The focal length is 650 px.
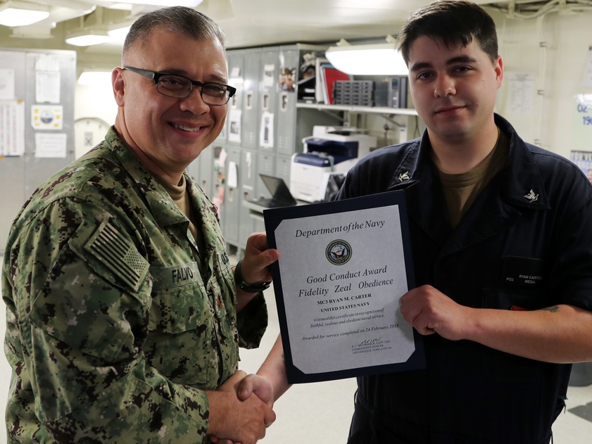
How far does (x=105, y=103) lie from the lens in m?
10.2

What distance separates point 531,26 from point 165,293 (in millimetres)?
4104

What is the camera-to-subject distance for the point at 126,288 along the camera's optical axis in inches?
51.8

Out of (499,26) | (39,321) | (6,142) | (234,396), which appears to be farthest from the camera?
(6,142)

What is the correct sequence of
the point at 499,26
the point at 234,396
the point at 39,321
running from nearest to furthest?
the point at 39,321, the point at 234,396, the point at 499,26

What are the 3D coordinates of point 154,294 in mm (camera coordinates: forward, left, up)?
(1424, 306, -157)

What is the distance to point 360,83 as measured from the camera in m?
5.65

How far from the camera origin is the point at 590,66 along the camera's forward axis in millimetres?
4398

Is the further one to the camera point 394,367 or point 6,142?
point 6,142

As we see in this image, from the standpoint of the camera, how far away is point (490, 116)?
1.67 meters

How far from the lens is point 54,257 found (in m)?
1.27

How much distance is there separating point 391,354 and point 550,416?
43cm

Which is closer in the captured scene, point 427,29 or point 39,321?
point 39,321

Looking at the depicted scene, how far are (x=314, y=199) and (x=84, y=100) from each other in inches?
213

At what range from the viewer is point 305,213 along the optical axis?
5.22ft

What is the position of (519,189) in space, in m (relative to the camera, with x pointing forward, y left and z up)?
(1.58, -0.54, 0.08)

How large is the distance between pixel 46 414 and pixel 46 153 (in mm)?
7426

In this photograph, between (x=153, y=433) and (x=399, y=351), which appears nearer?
(x=153, y=433)

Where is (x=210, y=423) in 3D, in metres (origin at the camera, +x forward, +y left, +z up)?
(1.47, 0.19, -0.45)

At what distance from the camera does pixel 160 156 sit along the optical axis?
1.57m

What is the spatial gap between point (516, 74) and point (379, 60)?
42.9 inches

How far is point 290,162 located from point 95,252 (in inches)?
223

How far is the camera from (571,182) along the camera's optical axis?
62.7 inches
